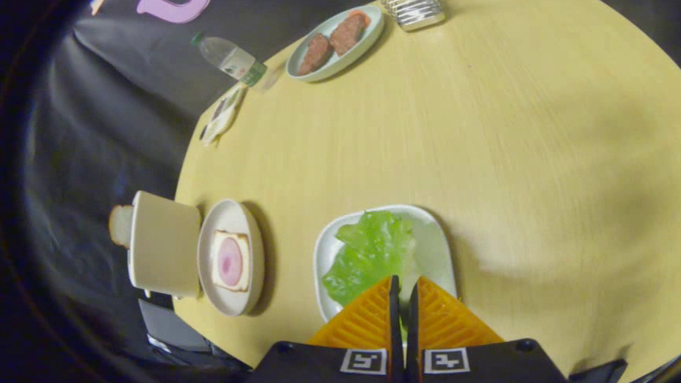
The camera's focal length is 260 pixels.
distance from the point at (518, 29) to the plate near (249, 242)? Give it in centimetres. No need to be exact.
Approx. 51 cm.
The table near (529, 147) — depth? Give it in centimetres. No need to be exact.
Approx. 18 cm.
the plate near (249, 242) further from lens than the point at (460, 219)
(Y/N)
Y.
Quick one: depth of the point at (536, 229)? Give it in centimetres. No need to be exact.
Approx. 16 cm.
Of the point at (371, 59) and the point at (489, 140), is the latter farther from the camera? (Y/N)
N.
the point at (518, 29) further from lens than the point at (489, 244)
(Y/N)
Y.
